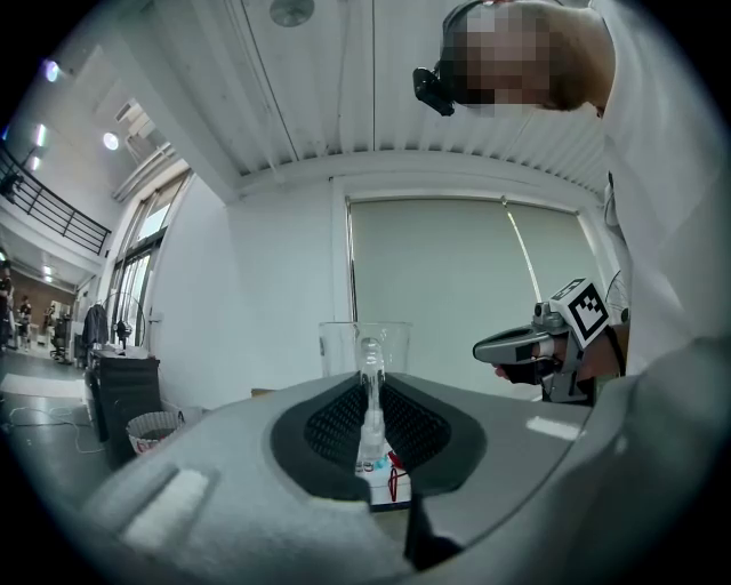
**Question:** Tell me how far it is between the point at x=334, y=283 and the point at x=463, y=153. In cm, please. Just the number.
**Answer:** 181

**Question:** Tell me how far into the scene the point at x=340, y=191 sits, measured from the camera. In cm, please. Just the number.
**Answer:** 136

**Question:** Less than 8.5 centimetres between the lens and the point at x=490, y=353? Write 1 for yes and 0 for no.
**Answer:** 0

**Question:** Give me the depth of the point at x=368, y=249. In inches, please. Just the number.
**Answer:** 56

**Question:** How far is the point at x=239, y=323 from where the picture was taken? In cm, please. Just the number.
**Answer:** 112

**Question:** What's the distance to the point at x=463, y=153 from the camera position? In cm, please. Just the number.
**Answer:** 134

